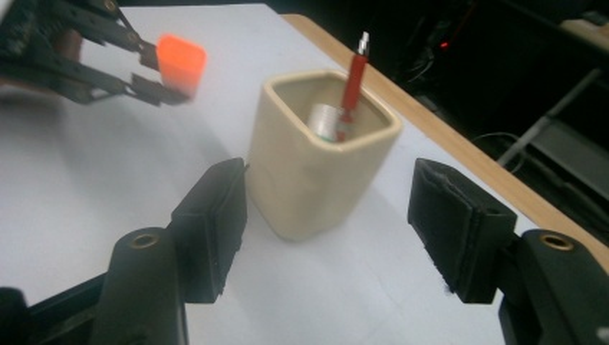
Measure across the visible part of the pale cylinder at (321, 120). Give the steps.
Real span ≈ 2.3 cm
Endpoints: (309, 116), (336, 125)
Apparent span = √((336 − 309)² + (125 − 116)²) = 28 px
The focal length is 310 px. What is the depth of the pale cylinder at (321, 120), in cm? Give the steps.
Distance from the camera = focal length × real span / apparent span = 310 × 2.3 / 28 = 25.5 cm
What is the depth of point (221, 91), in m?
0.369
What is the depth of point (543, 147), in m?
1.399
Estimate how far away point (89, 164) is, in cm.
25.6
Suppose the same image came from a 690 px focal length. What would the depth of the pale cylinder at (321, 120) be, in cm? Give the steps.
Distance from the camera = focal length × real span / apparent span = 690 × 2.3 / 28 = 56.7 cm
